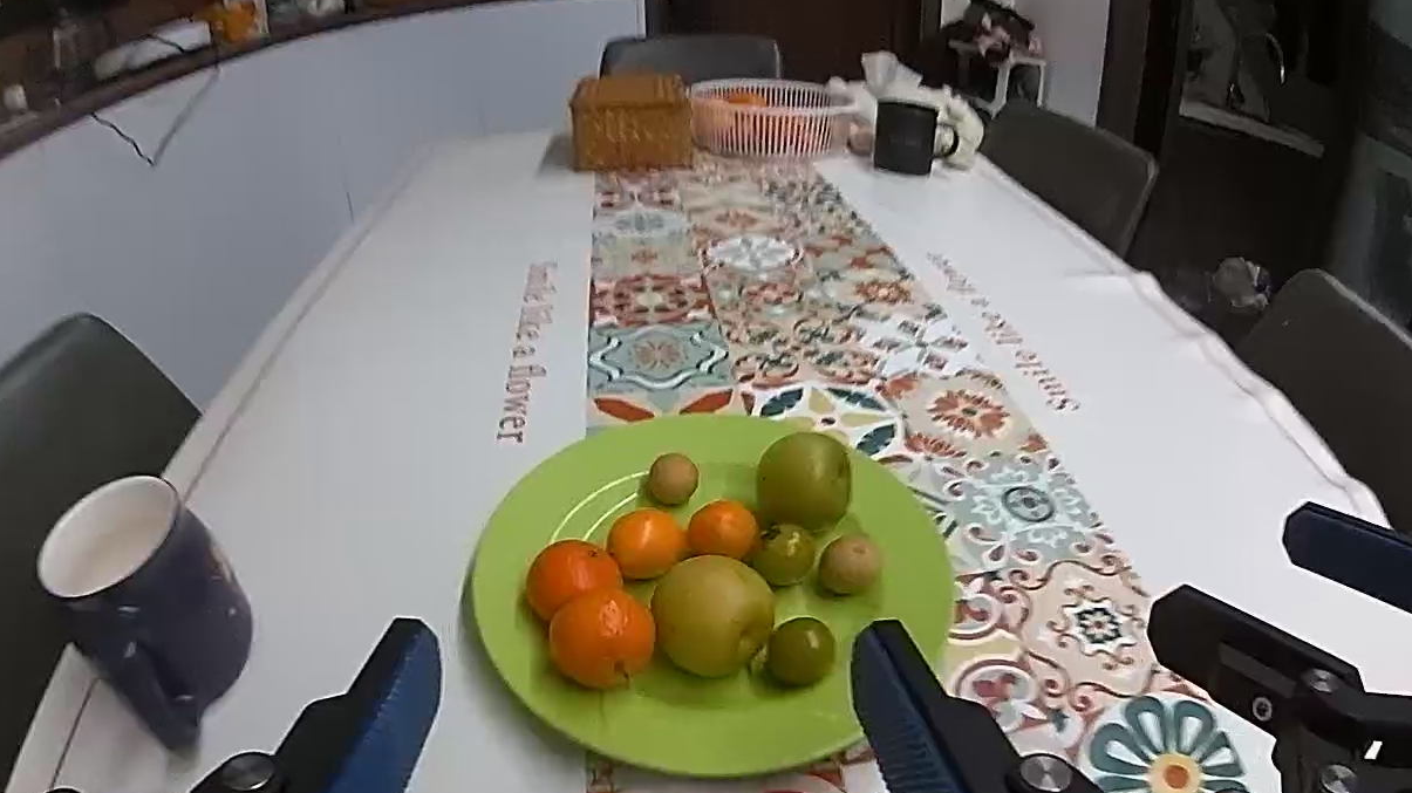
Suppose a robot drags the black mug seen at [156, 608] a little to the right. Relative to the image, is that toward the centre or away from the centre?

toward the centre

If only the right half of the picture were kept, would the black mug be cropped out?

yes

